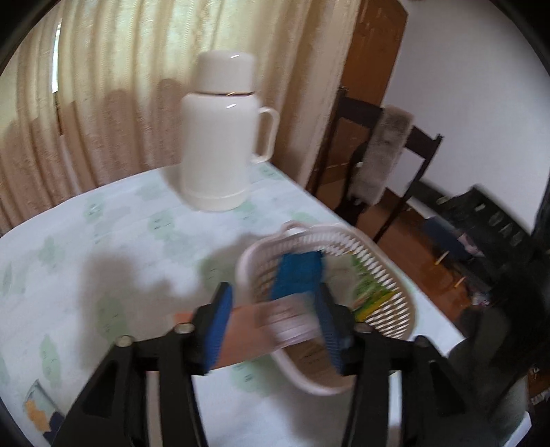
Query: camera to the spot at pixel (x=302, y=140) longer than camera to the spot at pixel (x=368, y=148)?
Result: Yes.
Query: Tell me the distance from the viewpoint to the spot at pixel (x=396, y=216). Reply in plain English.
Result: It's 70.2 centimeters away.
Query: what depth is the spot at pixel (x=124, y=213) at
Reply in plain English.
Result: Approximately 28.7 centimeters.
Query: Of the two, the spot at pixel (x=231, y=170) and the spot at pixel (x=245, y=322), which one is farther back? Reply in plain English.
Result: The spot at pixel (x=231, y=170).
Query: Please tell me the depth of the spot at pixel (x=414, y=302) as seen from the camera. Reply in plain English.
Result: The spot at pixel (x=414, y=302) sits about 18.4 centimeters away.
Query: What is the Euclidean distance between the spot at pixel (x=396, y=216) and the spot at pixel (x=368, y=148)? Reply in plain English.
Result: roughly 27.4 centimeters
